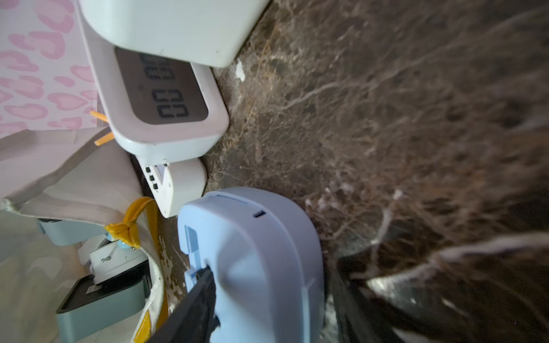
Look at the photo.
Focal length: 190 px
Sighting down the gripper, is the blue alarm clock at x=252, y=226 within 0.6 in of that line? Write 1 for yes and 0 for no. 0
